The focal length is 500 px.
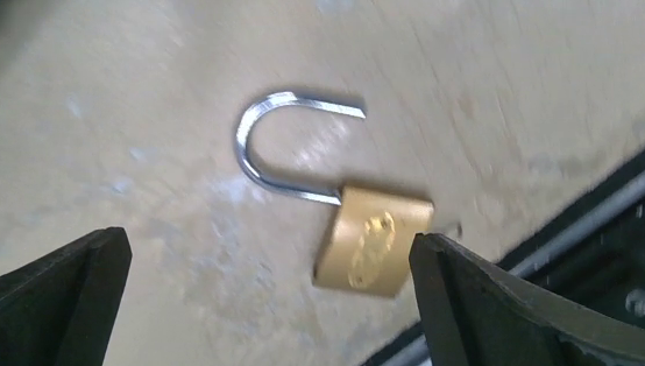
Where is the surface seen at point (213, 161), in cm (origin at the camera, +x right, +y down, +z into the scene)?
(-5.7, -1.1, 26.1)

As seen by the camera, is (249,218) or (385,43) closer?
(385,43)

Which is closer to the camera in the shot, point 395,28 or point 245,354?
point 395,28

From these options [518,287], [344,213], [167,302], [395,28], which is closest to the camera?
[518,287]

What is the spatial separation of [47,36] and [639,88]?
29.1 centimetres

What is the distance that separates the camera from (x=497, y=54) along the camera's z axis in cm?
24.5

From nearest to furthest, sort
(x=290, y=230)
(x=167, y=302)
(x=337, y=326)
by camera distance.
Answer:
(x=290, y=230), (x=167, y=302), (x=337, y=326)

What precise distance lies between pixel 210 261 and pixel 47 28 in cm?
15.1

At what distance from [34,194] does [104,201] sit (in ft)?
0.121

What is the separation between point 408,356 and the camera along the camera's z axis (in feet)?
1.133

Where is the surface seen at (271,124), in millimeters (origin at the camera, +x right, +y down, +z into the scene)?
(-26, -30, 253)

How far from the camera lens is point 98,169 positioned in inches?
10.15

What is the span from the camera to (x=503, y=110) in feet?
0.855

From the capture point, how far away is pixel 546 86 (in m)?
0.256

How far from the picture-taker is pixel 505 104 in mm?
259

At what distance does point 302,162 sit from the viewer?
0.266m

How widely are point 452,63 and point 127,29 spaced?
0.507 ft

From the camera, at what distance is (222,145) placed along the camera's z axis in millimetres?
257

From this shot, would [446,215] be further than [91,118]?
Yes

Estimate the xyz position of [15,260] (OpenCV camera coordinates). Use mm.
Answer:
(-179, 45, 283)

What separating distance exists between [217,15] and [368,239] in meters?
0.139

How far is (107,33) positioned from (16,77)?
0.051 metres

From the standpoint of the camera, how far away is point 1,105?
0.235 meters
